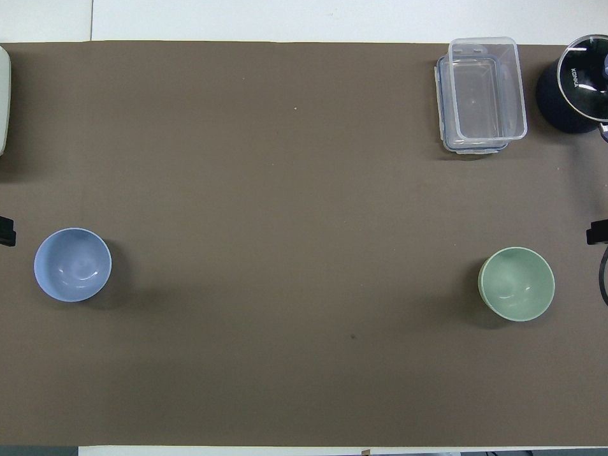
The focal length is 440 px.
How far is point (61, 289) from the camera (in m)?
0.810
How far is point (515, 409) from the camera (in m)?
0.816
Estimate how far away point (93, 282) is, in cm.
83.5
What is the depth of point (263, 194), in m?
0.870
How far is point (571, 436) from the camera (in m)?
0.812
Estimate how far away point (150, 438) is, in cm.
81.3
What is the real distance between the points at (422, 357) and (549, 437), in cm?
27.1
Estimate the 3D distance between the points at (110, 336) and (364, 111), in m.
0.666
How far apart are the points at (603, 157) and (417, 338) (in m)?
0.524
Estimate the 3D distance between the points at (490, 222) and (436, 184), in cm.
12.6
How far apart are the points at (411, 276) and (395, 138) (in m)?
0.277
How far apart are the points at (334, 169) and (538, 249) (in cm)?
41.9
